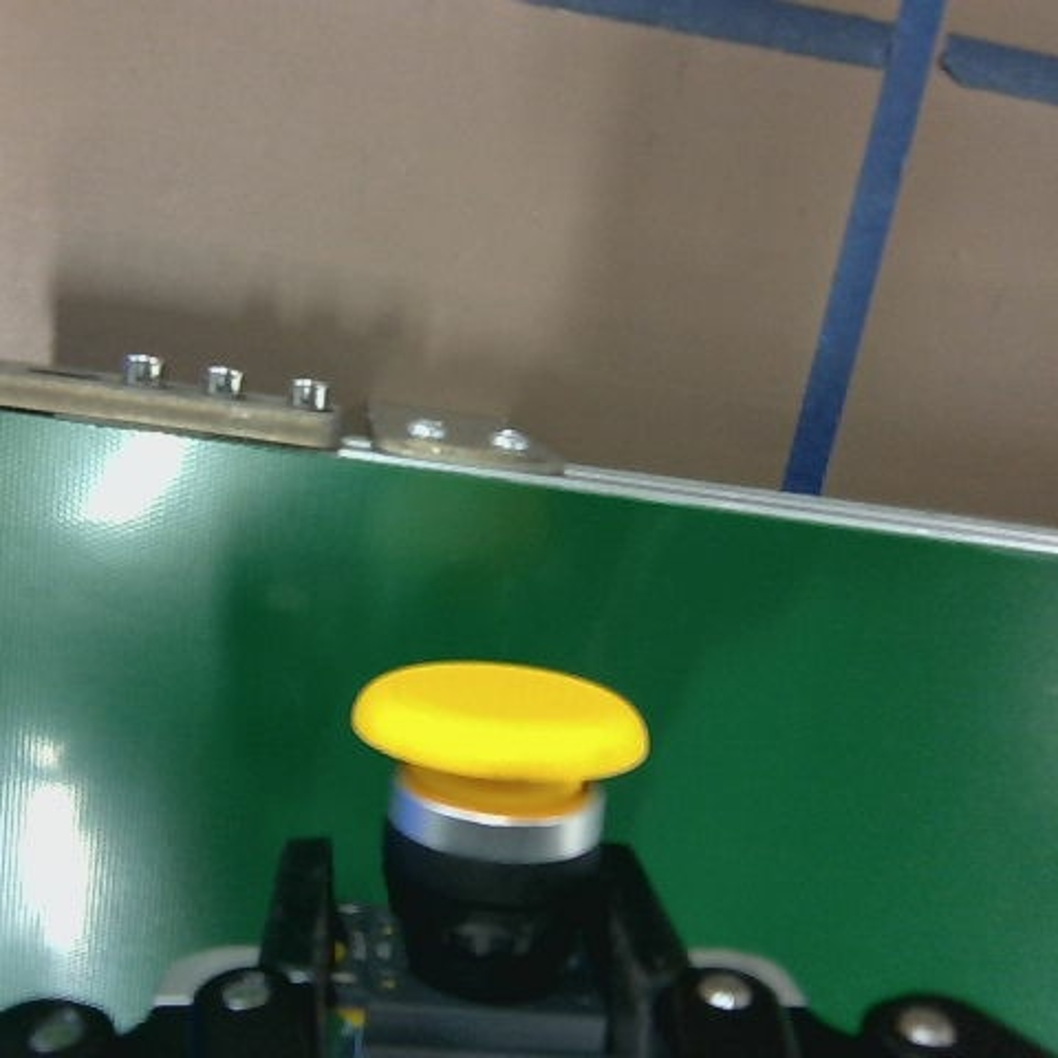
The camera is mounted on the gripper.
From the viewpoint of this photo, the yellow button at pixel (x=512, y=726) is 14.0 centimeters away.
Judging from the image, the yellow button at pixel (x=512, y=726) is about 4.0 centimeters long.
